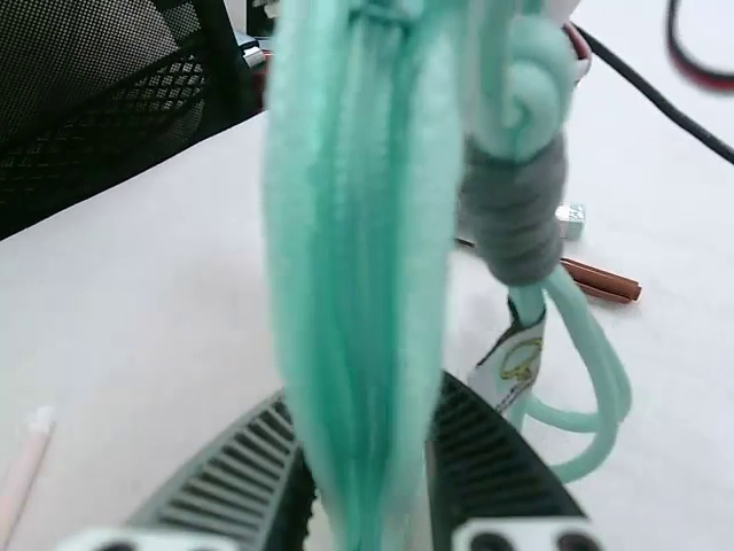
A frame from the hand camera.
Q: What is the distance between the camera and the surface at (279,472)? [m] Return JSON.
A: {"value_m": 0.095}
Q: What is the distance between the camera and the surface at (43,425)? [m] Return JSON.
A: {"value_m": 0.272}
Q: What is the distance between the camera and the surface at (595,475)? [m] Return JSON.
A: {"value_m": 0.221}
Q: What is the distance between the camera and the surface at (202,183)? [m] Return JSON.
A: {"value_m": 0.388}
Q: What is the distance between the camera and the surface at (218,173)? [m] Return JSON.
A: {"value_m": 0.393}
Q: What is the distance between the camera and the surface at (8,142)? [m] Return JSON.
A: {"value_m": 0.576}
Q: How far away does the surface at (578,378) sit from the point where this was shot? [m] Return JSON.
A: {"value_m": 0.250}
